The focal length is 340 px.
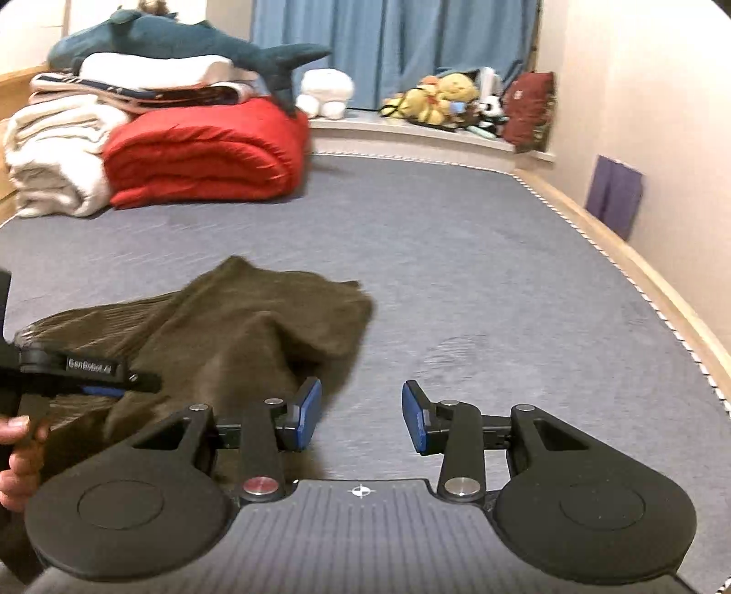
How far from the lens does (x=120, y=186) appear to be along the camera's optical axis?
0.810 m

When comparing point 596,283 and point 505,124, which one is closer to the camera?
point 596,283

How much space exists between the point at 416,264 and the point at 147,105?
0.949 metres

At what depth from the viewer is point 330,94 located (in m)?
1.172

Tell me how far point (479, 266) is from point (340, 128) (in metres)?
0.917

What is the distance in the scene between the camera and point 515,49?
1.372 metres

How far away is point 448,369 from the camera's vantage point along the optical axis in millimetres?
416

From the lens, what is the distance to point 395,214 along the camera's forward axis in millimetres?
795

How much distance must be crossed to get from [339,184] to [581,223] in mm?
721

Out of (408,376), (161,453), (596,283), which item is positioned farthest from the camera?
(596,283)

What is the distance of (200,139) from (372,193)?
491mm

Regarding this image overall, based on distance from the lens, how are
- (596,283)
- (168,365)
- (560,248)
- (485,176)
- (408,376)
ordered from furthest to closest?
1. (485,176)
2. (560,248)
3. (596,283)
4. (408,376)
5. (168,365)

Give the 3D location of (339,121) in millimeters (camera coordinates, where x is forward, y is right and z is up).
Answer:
(1189, -96, 733)

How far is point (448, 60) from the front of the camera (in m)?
1.504

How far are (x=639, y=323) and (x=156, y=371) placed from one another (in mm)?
781

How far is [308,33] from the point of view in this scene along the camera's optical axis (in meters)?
1.427

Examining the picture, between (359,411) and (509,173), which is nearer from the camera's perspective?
(359,411)

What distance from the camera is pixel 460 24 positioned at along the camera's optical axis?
53.68 inches

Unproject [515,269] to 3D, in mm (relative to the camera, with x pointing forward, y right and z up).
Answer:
(629, 299, 79)

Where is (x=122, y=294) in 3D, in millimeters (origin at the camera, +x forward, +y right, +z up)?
(503, -432, 28)

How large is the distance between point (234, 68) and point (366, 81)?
102.7cm

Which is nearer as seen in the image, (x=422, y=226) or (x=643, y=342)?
(x=643, y=342)

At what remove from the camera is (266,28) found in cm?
138.7
